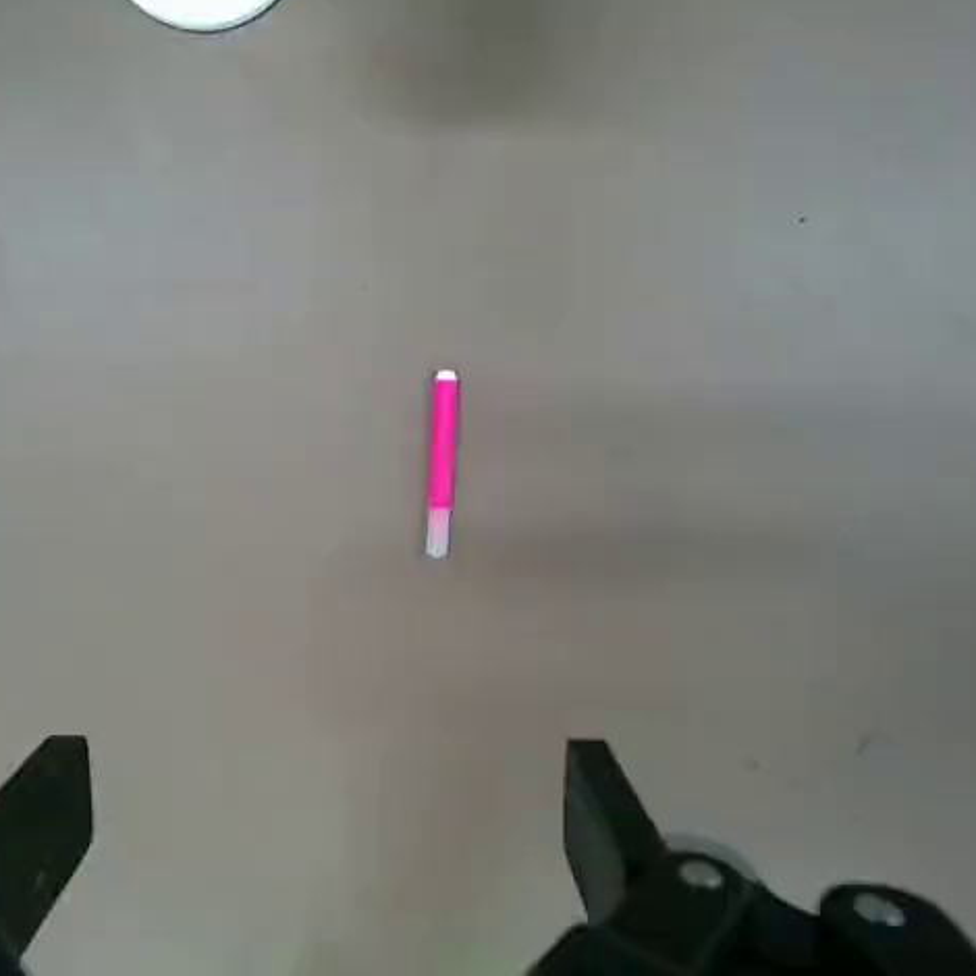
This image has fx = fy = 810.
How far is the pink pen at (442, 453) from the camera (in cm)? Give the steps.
Physical size ~ 13.5 cm
Edge pixels: (438, 557), (446, 371)
Apparent size = sqrt((446 - 438)**2 + (557 - 371)**2) = 186 px
Distance from the camera = focal length * physical size / apparent size = 810 * 13.5 / 186 = 58.8 cm
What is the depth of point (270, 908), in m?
0.66
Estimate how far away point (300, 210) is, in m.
0.55
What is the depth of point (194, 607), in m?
0.61
